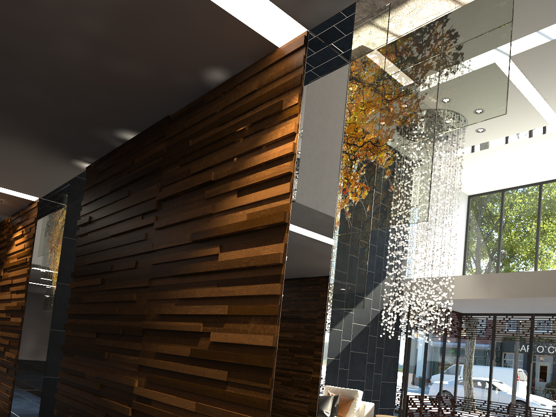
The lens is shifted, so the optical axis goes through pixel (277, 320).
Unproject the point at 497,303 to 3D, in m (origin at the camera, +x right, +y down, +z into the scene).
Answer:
(4.59, -0.37, 9.80)

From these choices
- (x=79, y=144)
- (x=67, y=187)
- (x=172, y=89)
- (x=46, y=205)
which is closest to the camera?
(x=172, y=89)

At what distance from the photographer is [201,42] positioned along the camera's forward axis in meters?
2.36

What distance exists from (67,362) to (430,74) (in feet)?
11.8

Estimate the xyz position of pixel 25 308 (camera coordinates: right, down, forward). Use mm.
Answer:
(-2874, -140, 5335)

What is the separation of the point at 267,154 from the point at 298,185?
0.85 feet

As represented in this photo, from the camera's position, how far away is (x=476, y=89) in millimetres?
2857

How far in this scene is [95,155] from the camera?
396 cm

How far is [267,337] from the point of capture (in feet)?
6.88

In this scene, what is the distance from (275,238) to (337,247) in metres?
1.46

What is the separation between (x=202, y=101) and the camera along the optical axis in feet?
9.33

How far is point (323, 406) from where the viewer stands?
676 centimetres

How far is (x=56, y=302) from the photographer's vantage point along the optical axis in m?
5.55

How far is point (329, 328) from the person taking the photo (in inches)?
346

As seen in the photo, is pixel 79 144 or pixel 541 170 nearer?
pixel 79 144

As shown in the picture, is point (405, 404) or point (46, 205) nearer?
point (46, 205)

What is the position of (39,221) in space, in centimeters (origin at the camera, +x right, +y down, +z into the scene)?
(-276, -115, 542)

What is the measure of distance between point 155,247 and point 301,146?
131 centimetres

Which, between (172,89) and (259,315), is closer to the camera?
(259,315)

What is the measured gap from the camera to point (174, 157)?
2975 mm

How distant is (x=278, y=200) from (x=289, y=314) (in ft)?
1.76

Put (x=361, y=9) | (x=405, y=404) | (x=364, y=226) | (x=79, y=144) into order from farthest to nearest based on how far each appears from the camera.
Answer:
(x=405, y=404)
(x=79, y=144)
(x=364, y=226)
(x=361, y=9)

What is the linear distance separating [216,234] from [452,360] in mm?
10630
